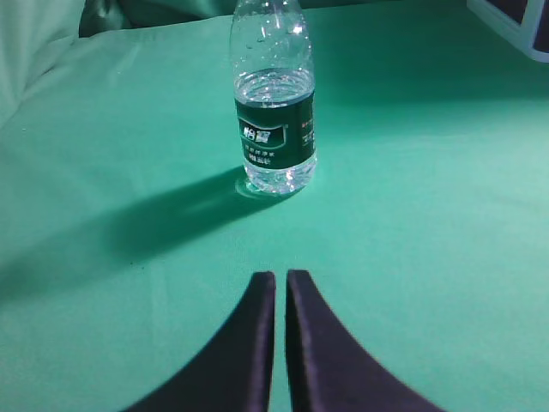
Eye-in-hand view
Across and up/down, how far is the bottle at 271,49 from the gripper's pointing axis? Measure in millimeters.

You'd move 5 millimeters to the left and 61 millimeters up.

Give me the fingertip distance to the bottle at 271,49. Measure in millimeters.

199 millimeters in a straight line.

